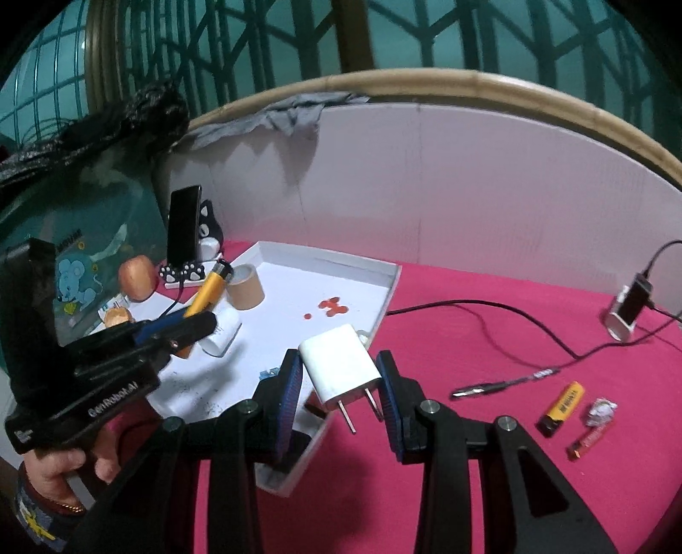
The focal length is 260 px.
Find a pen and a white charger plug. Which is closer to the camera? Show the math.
Pen: at (503, 385), depth ≈ 22.6 cm
White charger plug: at (339, 367), depth ≈ 10.2 cm
Depths: 10.2 < 22.6
Closer: white charger plug
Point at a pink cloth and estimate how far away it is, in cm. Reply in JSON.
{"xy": [497, 362], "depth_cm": 25.6}
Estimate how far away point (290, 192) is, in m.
0.42
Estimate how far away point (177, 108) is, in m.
0.37
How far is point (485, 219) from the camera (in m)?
0.33
